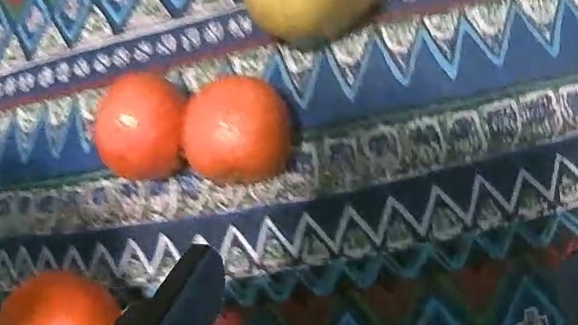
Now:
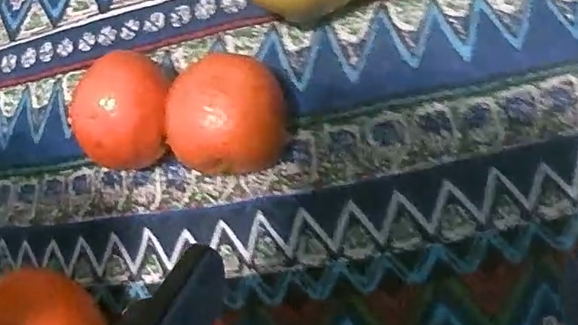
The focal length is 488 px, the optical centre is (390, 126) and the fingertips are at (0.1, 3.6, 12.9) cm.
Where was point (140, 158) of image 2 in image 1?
[158, 170]
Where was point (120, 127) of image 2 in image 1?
[141, 141]
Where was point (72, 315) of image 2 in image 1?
[97, 314]
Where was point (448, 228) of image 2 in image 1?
[437, 229]
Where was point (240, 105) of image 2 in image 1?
[249, 121]
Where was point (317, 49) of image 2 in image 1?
[318, 70]
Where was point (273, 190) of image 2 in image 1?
[279, 197]
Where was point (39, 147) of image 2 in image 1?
[59, 161]
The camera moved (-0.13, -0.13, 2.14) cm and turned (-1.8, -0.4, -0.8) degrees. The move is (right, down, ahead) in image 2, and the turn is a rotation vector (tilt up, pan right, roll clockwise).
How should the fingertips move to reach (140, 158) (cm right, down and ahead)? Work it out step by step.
Same point in image 1: (158, 170)
Lens distortion: too large to triangulate
Estimated depth ≈ 17.3 cm
Right of the camera ≈ -9.8 cm
Down from the camera ≈ 1.2 cm
From the fingertips = (right, down, depth) - fingertips = (-9.8, 1.2, 17.3) - (0.1, 3.6, 12.9) = (-9.9, -2.4, 4.4) cm
Is that point where the fingertips would close? no
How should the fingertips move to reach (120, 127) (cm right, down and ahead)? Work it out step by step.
Same point in image 1: (141, 141)
Lens distortion: too large to triangulate
Estimated depth ≈ 16.4 cm
Right of the camera ≈ -10.2 cm
Down from the camera ≈ 0.0 cm
From the fingertips = (right, down, depth) - fingertips = (-10.2, 0.0, 16.4) - (0.1, 3.6, 12.9) = (-10.3, -3.6, 3.5) cm
Is that point where the fingertips would close? no
